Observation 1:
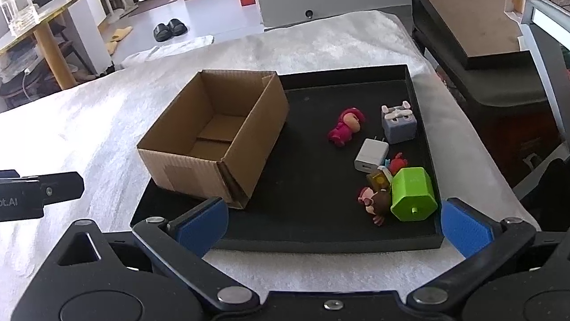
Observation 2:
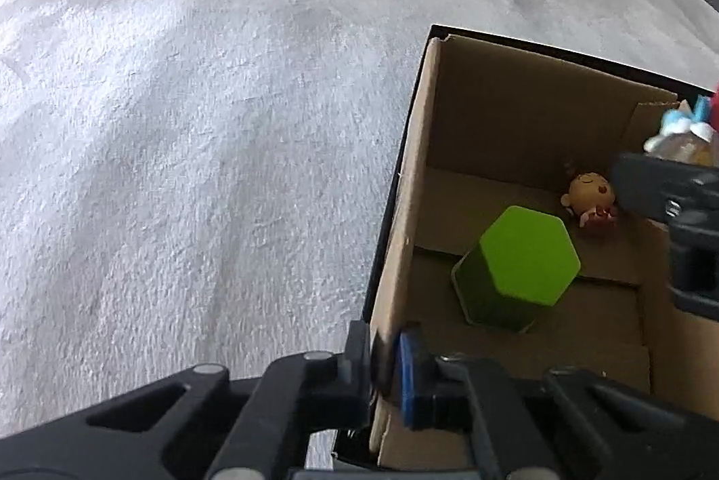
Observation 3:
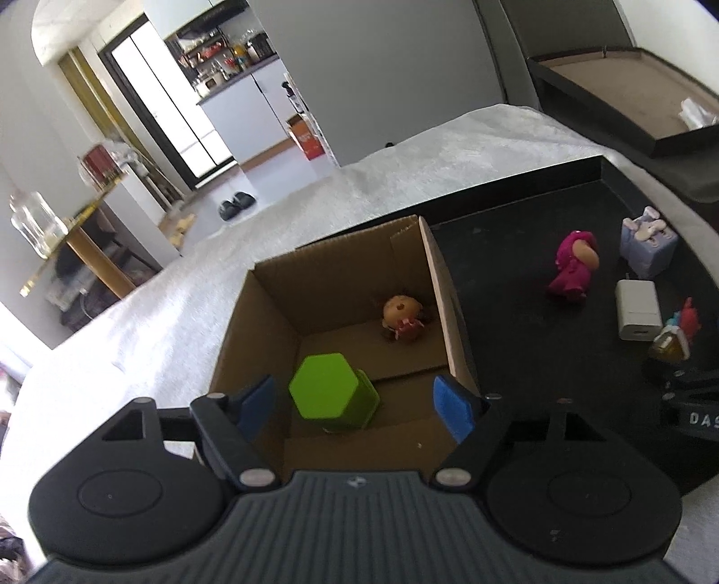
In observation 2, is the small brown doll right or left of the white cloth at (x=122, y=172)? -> Right.
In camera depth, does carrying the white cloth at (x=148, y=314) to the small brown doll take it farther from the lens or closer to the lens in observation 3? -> Closer.
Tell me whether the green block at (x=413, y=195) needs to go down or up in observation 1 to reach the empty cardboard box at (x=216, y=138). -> Up.
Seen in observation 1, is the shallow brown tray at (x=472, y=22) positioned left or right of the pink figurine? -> Right.
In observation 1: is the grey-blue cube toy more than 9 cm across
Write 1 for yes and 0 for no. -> 0
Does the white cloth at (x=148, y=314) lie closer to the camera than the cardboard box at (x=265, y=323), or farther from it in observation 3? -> Farther.
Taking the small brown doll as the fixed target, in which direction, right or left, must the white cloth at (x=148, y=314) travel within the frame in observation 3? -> Right.
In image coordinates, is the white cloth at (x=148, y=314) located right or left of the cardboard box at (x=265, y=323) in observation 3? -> Left.
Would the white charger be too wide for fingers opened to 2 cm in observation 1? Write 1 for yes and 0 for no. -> 1
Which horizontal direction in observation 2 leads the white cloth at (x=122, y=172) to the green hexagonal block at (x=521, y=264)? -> Right.
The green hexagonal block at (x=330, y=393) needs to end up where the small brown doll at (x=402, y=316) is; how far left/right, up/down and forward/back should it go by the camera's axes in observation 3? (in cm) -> Right: 5.2 cm; up: 4.7 cm; forward: 4.8 cm.
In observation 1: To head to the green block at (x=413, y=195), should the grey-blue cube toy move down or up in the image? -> Down.
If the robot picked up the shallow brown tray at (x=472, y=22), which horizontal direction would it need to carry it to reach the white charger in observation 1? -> Left.
